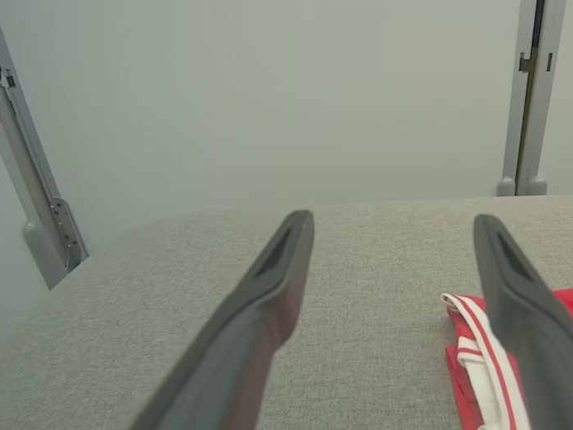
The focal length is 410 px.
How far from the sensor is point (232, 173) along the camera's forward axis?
922 mm

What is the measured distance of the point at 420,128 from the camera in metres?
0.804

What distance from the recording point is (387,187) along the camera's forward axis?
0.877 metres

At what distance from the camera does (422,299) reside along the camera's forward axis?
0.312 meters

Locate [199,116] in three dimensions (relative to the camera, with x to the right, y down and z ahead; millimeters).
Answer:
(-170, -201, 875)

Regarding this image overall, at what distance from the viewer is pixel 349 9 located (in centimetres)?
72.9

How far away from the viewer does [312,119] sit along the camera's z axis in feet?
2.745

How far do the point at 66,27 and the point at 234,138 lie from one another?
35.8 cm

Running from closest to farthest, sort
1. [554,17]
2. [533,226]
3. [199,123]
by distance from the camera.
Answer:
[533,226] < [554,17] < [199,123]

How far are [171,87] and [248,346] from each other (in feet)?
2.815

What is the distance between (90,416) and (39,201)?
824 millimetres

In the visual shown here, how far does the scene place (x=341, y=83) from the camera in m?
0.793

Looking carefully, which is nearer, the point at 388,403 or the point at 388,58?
the point at 388,403

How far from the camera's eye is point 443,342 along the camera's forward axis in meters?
0.272

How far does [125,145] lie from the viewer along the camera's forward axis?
0.932 meters

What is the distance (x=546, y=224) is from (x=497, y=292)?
1.256ft

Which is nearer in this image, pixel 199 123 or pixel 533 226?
pixel 533 226

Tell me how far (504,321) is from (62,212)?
108.5 cm

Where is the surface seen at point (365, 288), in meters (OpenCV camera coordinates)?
(0.067, 0.063, 0.337)

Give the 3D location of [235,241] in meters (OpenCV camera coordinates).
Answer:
(-0.052, 0.028, 0.457)

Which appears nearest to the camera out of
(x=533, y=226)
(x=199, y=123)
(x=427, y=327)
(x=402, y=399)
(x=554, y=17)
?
(x=402, y=399)

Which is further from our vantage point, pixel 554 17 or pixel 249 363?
pixel 554 17

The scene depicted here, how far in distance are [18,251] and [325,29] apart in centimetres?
70.7
